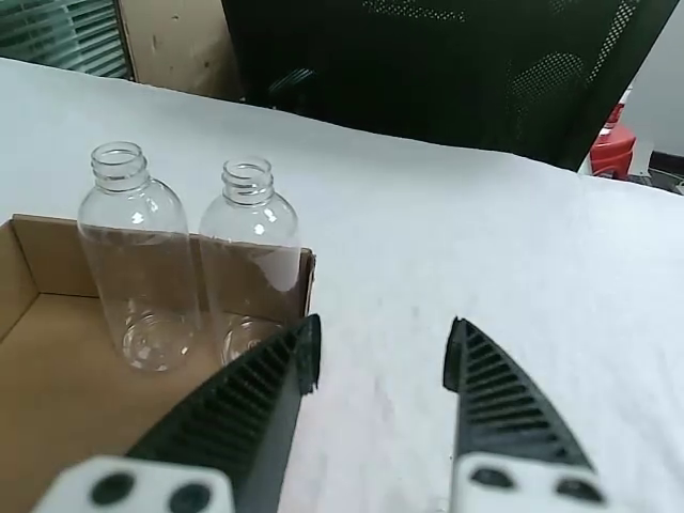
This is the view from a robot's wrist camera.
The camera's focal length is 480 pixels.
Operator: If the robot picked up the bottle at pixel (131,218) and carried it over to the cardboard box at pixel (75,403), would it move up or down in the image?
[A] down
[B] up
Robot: [A] down
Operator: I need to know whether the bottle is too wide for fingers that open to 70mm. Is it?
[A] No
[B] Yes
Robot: [A] No
